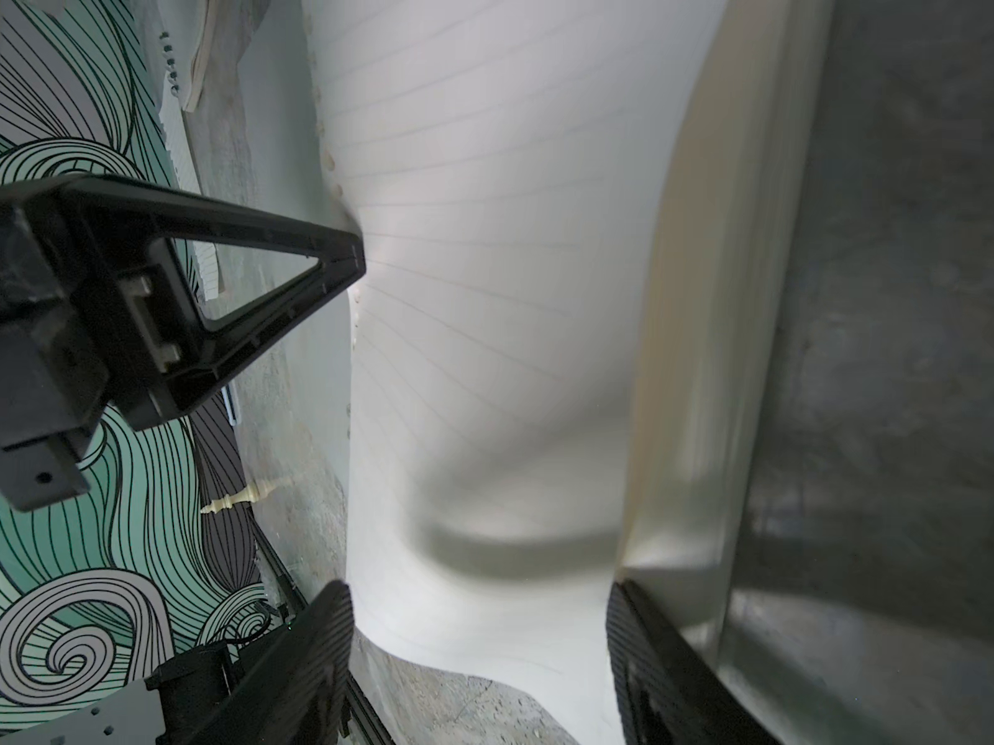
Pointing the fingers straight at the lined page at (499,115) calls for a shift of 0.5 centimeters to the right and 9.3 centimeters up.
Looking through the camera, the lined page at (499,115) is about 8.9 centimeters away.
